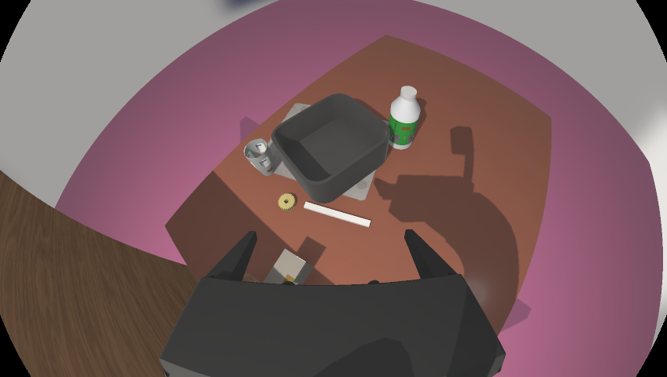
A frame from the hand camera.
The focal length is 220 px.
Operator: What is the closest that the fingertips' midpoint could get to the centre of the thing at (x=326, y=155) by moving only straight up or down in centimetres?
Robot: 25
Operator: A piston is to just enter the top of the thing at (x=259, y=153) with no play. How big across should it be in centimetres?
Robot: 5
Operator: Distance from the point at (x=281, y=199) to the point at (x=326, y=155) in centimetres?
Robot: 14
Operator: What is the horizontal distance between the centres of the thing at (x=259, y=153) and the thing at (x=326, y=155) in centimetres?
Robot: 15
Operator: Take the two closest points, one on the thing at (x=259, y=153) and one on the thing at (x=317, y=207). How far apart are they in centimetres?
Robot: 11
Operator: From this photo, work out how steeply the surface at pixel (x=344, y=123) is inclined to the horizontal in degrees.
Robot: 1
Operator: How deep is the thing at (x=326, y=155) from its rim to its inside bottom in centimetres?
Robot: 7
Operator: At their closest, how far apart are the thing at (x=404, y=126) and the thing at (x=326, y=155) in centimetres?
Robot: 2
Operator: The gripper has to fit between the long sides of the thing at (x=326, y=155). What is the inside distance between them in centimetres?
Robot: 16
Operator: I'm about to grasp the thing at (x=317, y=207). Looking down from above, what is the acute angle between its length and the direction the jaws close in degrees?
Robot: 21
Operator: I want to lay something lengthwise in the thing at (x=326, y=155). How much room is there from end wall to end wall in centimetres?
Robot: 18
